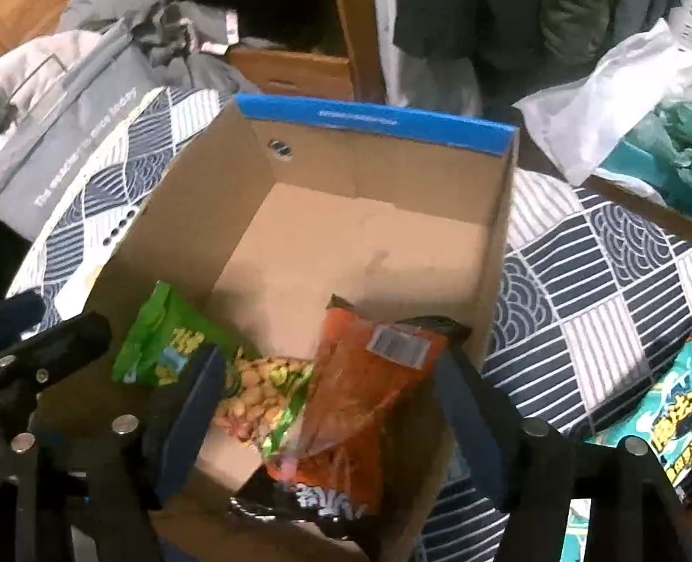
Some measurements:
1. Could you estimate how far the tablecloth seen at 607,289 is from the camera, in centimeters? Roughly is fine.
25 cm
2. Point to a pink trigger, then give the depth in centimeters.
not visible
